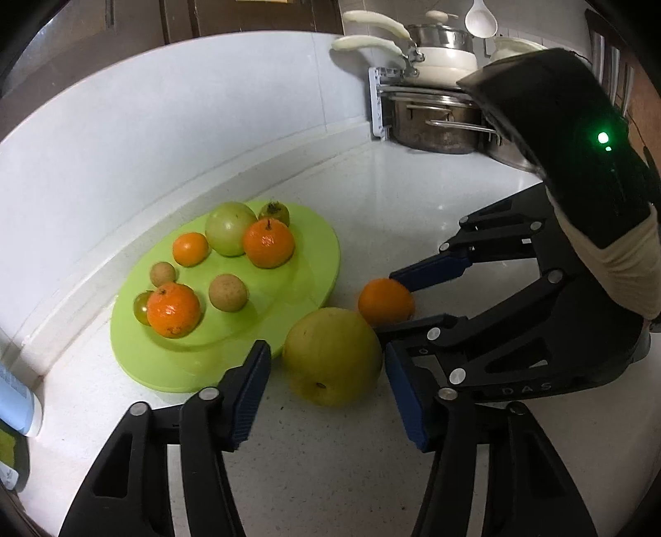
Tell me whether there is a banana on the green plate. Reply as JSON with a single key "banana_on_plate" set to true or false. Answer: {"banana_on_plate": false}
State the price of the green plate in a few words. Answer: Can't tell from the photo.
How much farther into the scene does pixel (524, 178) lie than pixel (326, 291)? Roughly is fine. Reply in plain English. Answer: Approximately 16cm.
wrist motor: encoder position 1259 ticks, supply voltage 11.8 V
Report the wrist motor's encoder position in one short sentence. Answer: The wrist motor's encoder position is 1259 ticks.
Is the big yellow-green fruit seen at (332, 356) less than 5cm out from the lens? Answer: nope
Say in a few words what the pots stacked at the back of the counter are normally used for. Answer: Cooking food.
